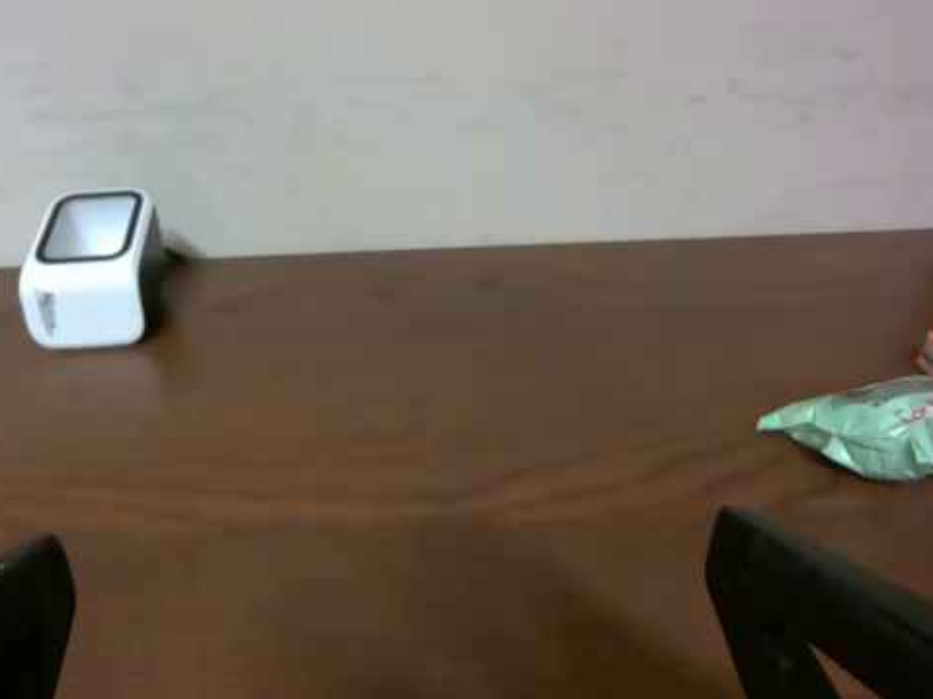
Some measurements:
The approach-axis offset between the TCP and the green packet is 193 mm.
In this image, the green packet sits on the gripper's right.
